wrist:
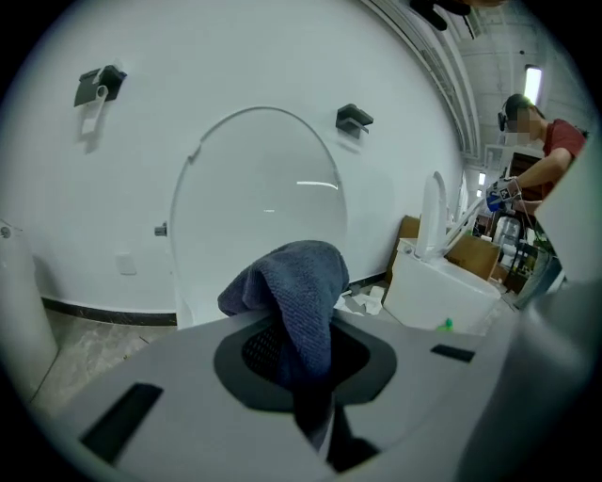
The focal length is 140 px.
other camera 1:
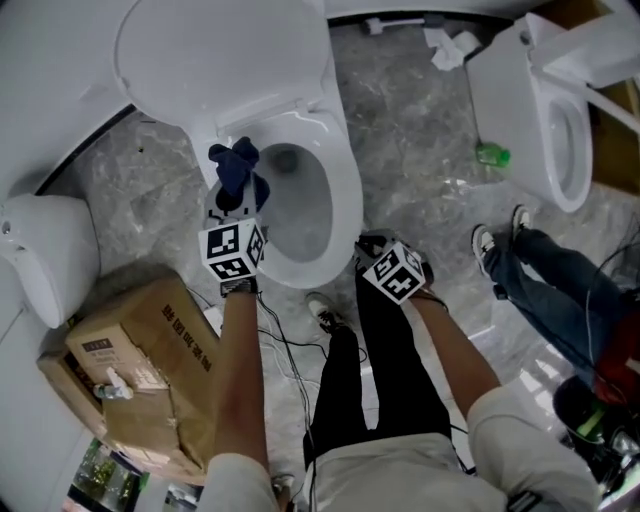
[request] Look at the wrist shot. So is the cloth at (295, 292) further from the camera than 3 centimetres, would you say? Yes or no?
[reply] yes
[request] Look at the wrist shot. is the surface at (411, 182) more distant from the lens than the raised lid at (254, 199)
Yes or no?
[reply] yes
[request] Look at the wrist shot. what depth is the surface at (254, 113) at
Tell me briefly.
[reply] Roughly 20.8 centimetres from the viewpoint.
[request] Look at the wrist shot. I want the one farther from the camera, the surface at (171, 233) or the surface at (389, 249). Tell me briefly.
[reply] The surface at (389, 249) is the more distant one.
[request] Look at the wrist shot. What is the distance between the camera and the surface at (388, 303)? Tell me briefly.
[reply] Roughly 84.5 centimetres from the viewpoint.
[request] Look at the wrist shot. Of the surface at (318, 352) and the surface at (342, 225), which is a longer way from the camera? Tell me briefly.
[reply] That would be the surface at (342, 225).
